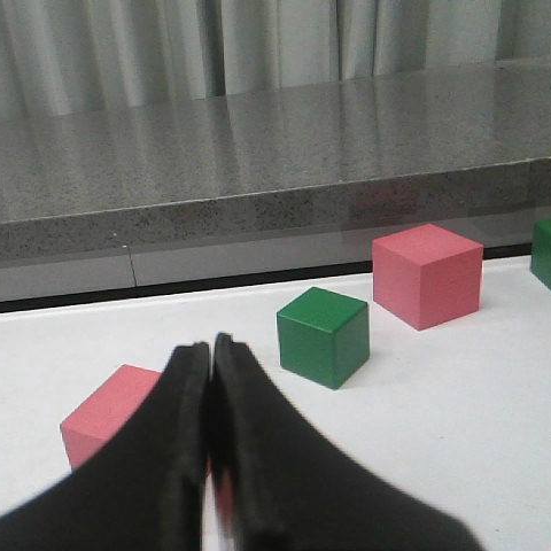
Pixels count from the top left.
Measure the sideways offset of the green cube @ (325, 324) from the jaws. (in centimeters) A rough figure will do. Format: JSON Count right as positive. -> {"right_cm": 8}
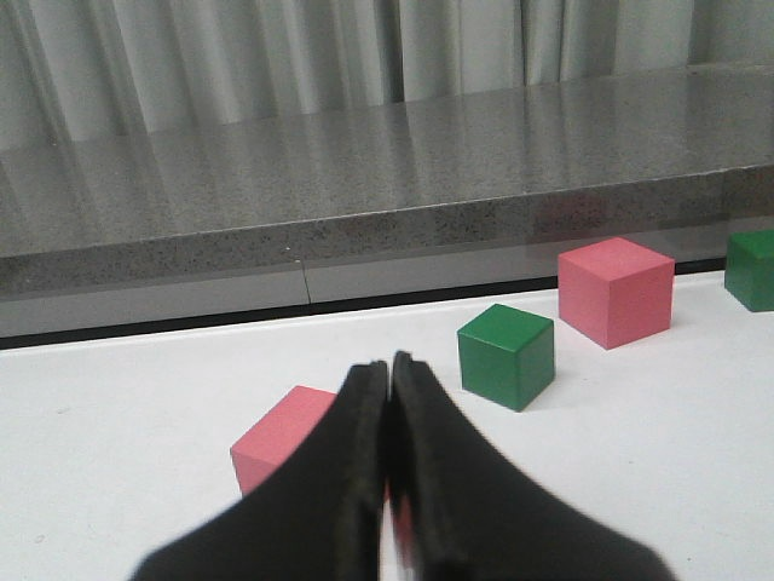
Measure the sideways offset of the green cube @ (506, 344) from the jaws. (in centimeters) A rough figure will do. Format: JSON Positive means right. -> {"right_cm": 8}
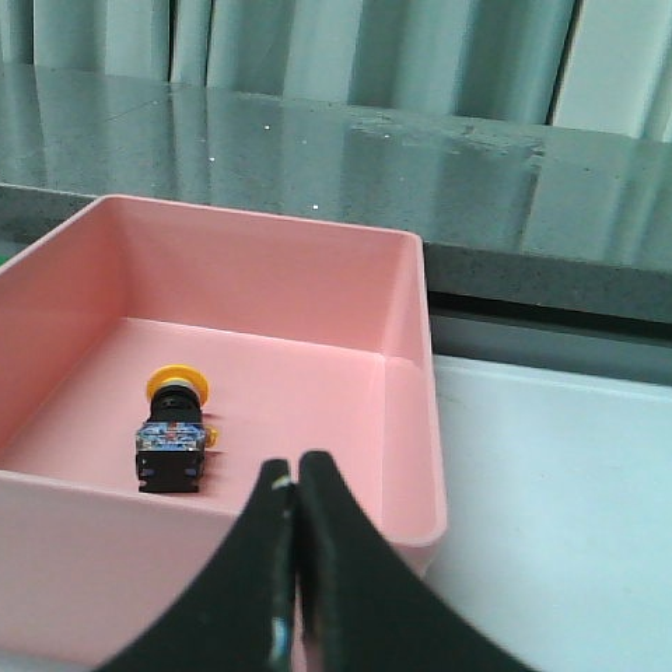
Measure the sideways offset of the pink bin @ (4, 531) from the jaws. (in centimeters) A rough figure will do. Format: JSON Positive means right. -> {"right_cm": -10}
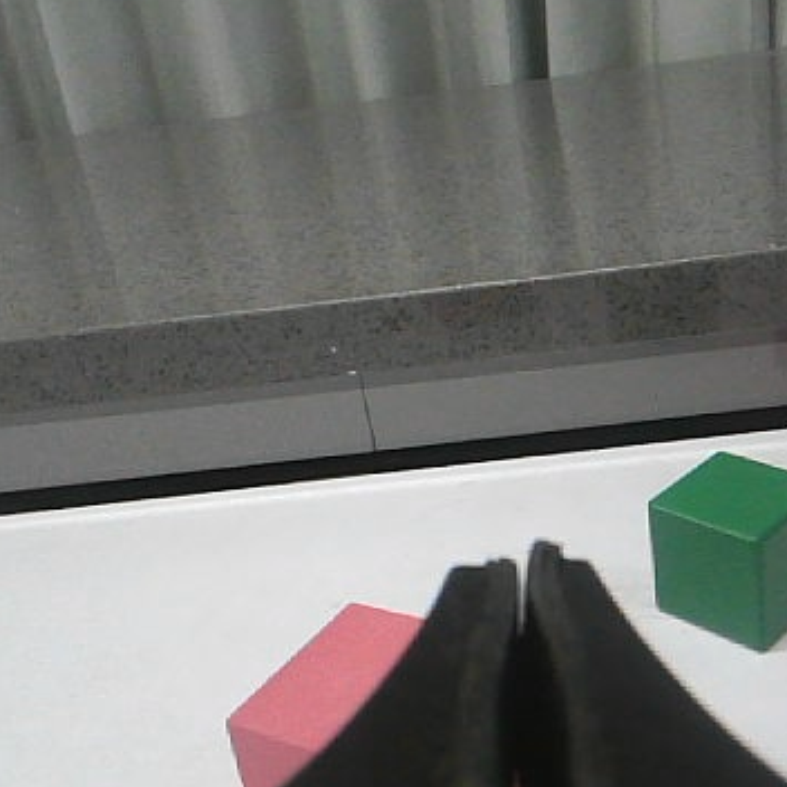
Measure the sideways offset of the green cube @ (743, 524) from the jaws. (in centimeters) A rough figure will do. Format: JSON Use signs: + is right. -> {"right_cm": 8}
